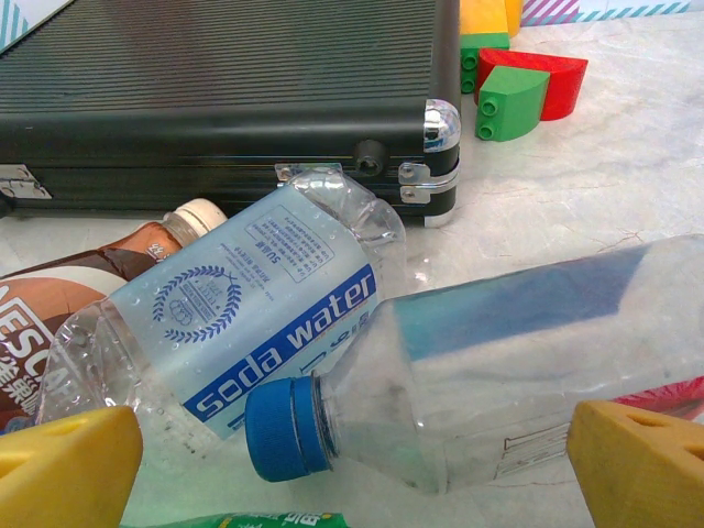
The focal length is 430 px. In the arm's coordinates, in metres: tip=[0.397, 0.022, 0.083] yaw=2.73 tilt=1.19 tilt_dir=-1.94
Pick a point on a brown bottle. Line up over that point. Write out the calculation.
Brown bottle: at (40, 296)
Going straight down, the gripper lands at: (375, 506)
Error right in the picture ≈ -0.115 m
Error up in the picture ≈ 0.059 m
Picture right, in the arm's axes = (cos(yaw), sin(yaw)) = (cos(2.73), sin(2.73)) = (-0.916, 0.400)
Picture up, in the arm's axes = (-sin(yaw), cos(yaw)) = (-0.400, -0.916)
Move = error right * picture right + error up * picture up = -0.115 * (-0.916, 0.400) + 0.059 * (-0.400, -0.916) = (0.082, -0.100) m
New position = tip + move = (0.397, 0.022) + (0.082, -0.100) = (0.479, -0.078) m
Length of the move = sqrt(0.082^2 + (-0.100)^2) = 0.129 m
Lined up before the move (within 0.02 m)? 0.129 >= 0.02, so no
